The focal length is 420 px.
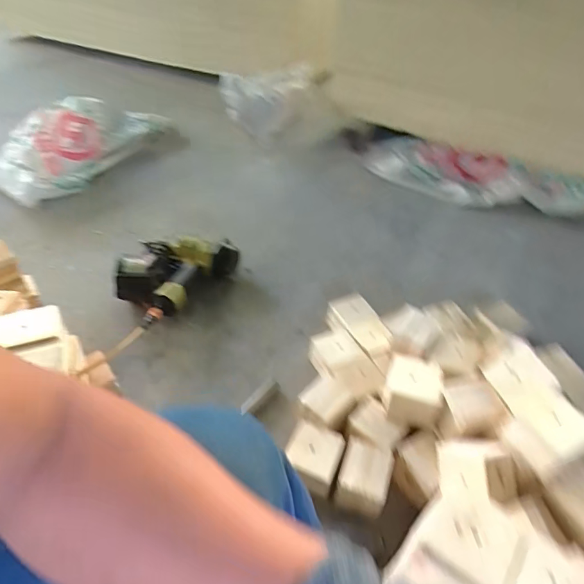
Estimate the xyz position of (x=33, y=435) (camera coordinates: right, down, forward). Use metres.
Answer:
(-0.145, 0.080, 0.235)

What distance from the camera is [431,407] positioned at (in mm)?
783

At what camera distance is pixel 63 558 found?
9.51 inches

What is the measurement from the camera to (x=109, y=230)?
55.15 inches

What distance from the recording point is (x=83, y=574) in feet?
0.79

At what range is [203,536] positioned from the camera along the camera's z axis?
0.781 feet

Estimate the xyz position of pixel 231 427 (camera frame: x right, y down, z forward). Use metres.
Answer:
(-0.053, 0.118, 0.369)

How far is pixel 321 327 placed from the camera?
1.10m

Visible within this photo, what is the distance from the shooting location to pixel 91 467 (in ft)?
0.79

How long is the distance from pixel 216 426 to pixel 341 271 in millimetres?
1189

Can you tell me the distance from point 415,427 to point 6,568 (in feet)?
2.26

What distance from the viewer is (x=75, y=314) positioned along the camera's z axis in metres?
1.16

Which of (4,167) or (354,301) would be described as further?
(4,167)

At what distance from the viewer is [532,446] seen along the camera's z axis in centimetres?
66.8

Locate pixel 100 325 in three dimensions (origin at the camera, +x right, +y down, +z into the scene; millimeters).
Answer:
(-532, 92, 1168)

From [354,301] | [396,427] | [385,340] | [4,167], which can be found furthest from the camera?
[4,167]

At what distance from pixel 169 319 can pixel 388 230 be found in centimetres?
90.1

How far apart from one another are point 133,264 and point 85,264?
297 millimetres

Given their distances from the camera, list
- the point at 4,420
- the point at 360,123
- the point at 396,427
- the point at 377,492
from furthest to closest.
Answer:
the point at 360,123 > the point at 396,427 > the point at 377,492 > the point at 4,420

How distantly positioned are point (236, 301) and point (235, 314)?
0.144 feet

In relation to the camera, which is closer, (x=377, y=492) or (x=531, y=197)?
(x=377, y=492)

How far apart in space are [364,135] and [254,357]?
5.784 ft

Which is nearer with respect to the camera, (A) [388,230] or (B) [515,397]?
(B) [515,397]
